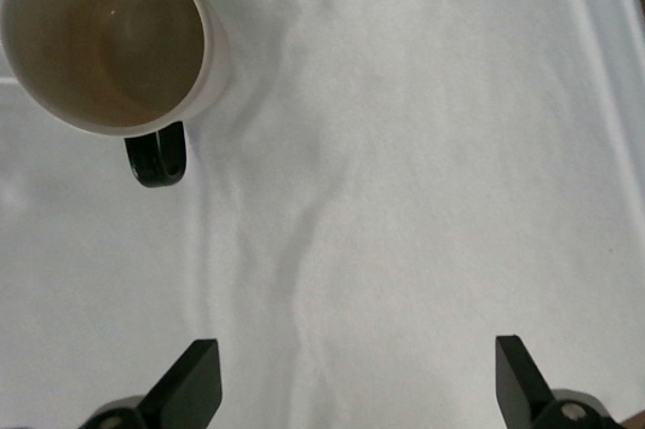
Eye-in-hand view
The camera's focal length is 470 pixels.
the mug at <114, 41> L/R of the jaws = left
three-part end effector move to the cloth at <437, 168> = 4.7 cm right, 4.2 cm up and 18.8 cm forward
